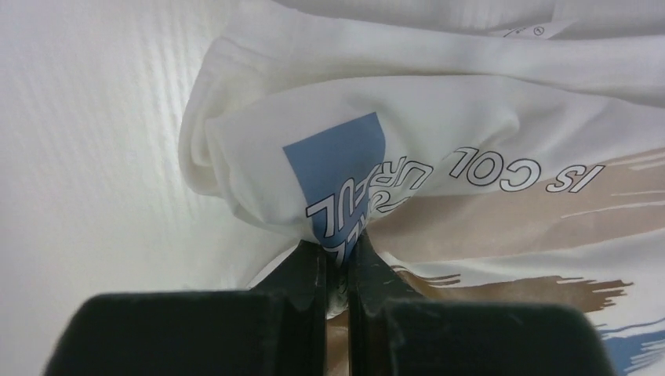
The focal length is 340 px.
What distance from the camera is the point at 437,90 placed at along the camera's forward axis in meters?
0.123

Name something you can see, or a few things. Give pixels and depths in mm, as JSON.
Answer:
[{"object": "white t-shirt", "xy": [440, 102], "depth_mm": 123}]

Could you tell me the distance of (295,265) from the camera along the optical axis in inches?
3.73

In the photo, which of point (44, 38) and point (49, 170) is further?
point (49, 170)

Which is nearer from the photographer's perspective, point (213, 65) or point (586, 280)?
point (213, 65)

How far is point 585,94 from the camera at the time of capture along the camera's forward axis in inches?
4.91

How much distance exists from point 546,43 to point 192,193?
0.504 feet

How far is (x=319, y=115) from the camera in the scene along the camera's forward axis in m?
0.120

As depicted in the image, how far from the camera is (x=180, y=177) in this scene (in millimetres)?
150

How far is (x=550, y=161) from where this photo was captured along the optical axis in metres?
0.132

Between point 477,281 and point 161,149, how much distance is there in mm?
147

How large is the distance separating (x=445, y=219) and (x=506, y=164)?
0.105 feet

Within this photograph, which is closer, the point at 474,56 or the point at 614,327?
the point at 614,327

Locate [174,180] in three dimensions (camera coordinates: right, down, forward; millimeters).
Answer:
(-73, -3, 150)

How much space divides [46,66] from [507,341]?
0.561 ft

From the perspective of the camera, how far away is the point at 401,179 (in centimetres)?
12.9

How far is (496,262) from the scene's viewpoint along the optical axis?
0.142 metres

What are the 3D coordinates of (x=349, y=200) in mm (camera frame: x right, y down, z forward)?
(4, 4, 108)
